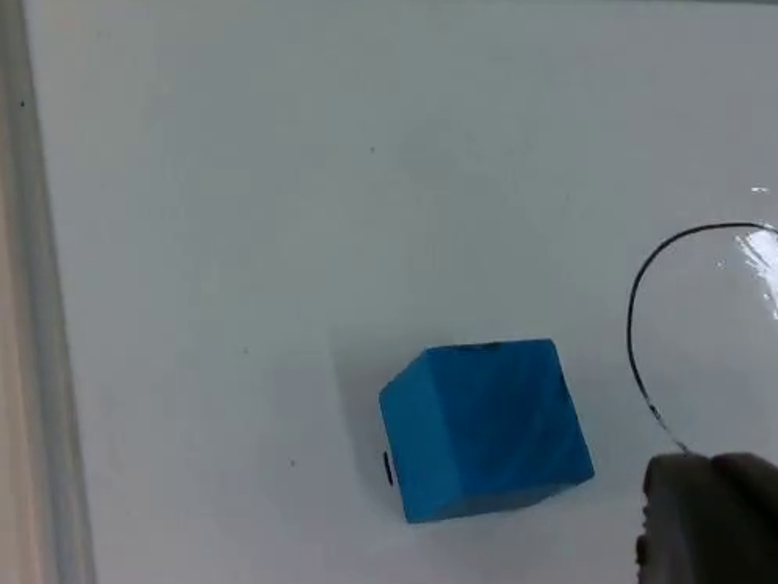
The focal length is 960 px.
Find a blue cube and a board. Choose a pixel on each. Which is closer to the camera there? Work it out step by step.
Blue cube: at (484, 431), depth ≈ 31.1 cm
Board: at (291, 174), depth ≈ 40.3 cm
Depths: 31.1 < 40.3
Closer to the camera: blue cube
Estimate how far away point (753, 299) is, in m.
0.45
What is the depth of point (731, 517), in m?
0.10
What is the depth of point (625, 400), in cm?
39.9
